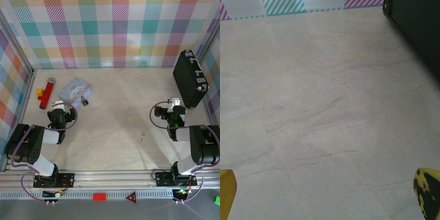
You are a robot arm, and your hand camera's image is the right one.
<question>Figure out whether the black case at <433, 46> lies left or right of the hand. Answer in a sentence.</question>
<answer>Measured against the claw, the black case at <433, 46> lies right.</answer>
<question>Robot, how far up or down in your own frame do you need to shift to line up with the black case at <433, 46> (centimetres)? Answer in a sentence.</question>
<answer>In the tool frame, the up-or-down offset from the tool line to the black case at <433, 46> is 4.9 cm up.</answer>
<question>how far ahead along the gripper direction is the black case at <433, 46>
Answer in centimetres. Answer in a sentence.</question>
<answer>Measured along the approach axis, the fingertips are short of the black case at <433, 46> by 14.5 cm.</answer>
